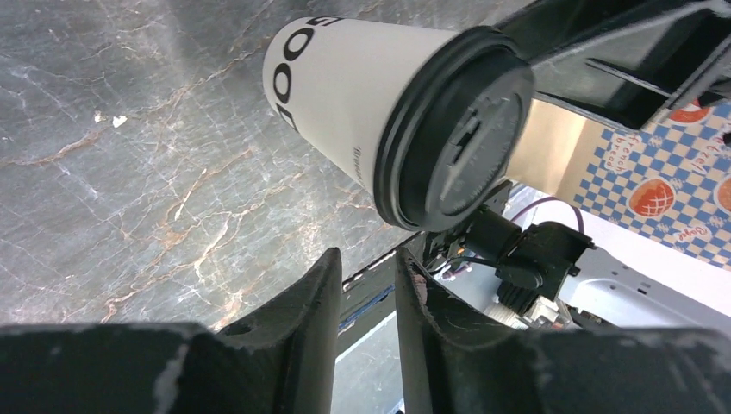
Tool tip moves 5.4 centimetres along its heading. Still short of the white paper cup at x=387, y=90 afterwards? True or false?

False

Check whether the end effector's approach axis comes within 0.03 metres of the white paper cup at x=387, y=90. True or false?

False

